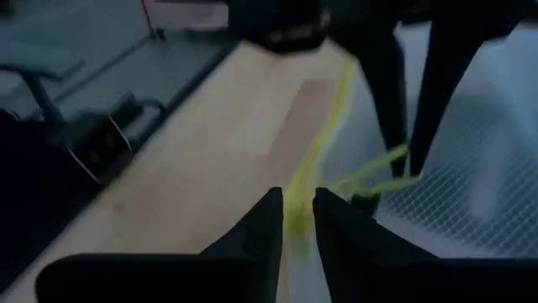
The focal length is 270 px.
[request] how far forward must the claw go to be level with the yellow edge binding seen at <317, 150>
Roughly is fine.
[reply] Close to 131 millimeters.
